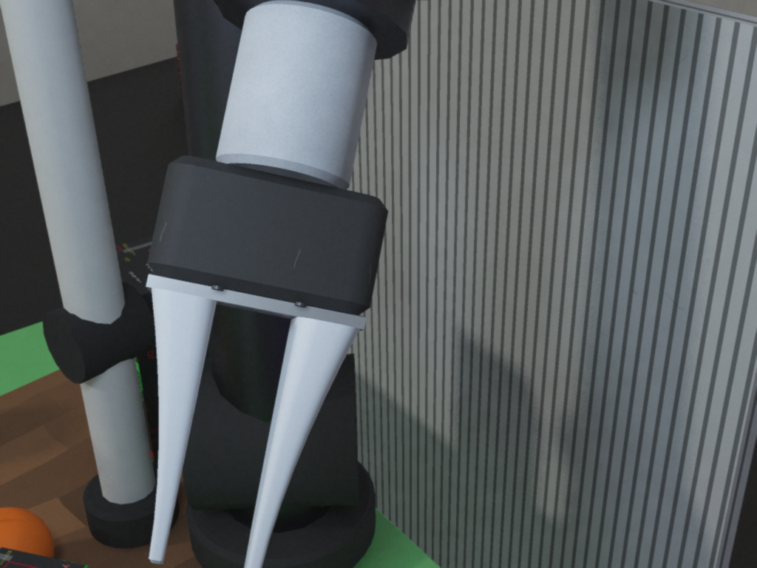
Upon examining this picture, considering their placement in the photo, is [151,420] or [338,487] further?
[151,420]

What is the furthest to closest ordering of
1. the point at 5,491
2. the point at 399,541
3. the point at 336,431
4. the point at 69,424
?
the point at 69,424
the point at 5,491
the point at 399,541
the point at 336,431

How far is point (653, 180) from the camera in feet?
2.385

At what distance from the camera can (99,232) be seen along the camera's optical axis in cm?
64.6

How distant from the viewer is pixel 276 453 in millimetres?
397

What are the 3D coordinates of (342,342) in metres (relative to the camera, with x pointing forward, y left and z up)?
(0.399, 0.014, -0.023)

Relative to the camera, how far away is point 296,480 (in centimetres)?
67.9

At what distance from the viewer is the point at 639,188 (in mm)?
740

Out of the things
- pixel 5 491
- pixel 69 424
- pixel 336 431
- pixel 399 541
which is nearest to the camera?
pixel 336 431

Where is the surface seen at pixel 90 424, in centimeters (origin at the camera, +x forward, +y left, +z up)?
(72.0, 20.7, -10.1)

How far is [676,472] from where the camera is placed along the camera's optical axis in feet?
2.630

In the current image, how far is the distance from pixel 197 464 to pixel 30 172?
3.157 m

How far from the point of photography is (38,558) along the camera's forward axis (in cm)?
63.6

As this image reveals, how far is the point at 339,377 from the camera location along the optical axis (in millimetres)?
690

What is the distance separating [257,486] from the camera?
68.2 cm

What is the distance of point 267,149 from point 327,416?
12.44 inches

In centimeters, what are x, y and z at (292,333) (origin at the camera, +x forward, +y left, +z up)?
(41.2, 3.5, -2.0)

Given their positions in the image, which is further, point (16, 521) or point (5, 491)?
point (5, 491)

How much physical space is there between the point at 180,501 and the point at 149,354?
122 millimetres

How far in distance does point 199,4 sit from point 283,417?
0.280m

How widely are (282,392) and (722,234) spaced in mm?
408

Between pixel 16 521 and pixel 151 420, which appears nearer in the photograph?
pixel 16 521

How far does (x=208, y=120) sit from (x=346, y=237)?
22.3cm
